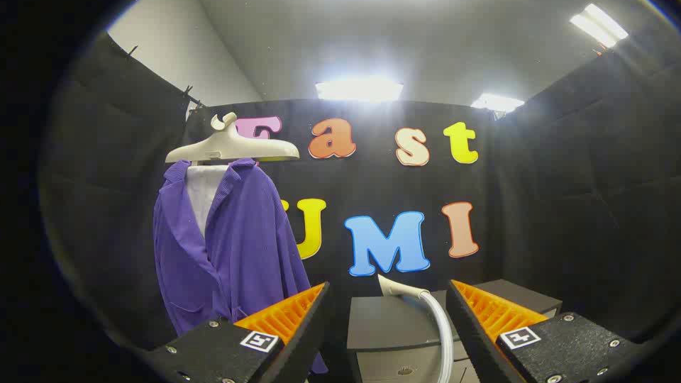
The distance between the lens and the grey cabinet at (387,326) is 45.1 centimetres.
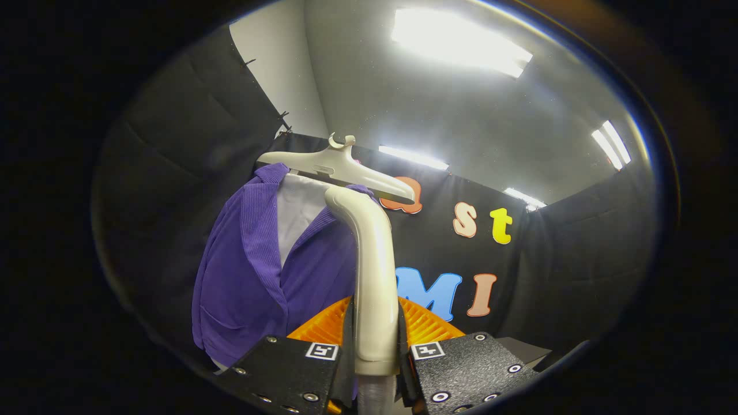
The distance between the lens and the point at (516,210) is 106.6 centimetres.
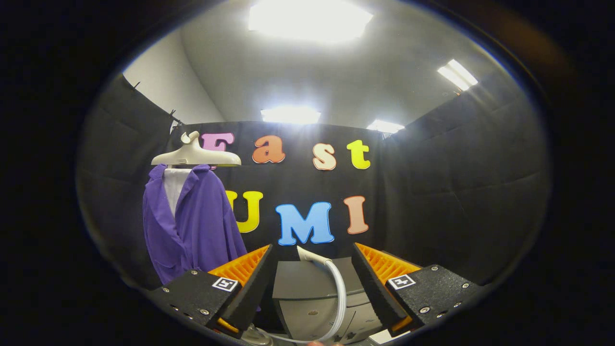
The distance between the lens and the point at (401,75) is 167.6 centimetres.
